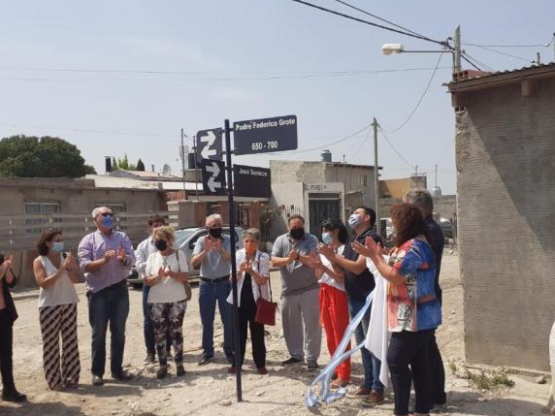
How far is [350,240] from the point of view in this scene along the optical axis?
239 inches

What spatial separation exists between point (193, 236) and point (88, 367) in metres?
9.17

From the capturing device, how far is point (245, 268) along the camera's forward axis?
6.75m

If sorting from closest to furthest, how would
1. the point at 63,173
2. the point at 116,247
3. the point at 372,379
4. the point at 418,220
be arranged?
the point at 418,220
the point at 372,379
the point at 116,247
the point at 63,173

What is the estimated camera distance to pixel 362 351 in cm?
592

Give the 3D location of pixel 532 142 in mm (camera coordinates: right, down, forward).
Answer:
(2625, -679, 6265)

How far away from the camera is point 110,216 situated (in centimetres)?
689

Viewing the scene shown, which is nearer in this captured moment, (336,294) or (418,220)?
(418,220)

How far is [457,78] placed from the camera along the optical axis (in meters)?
6.85

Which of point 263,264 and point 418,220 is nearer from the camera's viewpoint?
point 418,220

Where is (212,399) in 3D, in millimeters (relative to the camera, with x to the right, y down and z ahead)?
(-649, 1896, 6032)

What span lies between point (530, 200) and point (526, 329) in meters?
1.36

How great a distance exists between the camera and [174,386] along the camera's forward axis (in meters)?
6.58

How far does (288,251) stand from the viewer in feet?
22.2

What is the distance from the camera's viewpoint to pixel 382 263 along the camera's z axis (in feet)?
15.6

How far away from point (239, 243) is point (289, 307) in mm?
9601

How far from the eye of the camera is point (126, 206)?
976 inches

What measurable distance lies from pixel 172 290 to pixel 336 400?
239 cm

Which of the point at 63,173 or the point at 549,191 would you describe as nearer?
the point at 549,191

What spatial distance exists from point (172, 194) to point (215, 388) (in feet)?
77.6

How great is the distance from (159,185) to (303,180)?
13.1m

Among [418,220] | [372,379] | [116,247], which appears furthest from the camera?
[116,247]

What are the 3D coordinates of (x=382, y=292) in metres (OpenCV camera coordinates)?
(0.91, 0.73, 5.28)
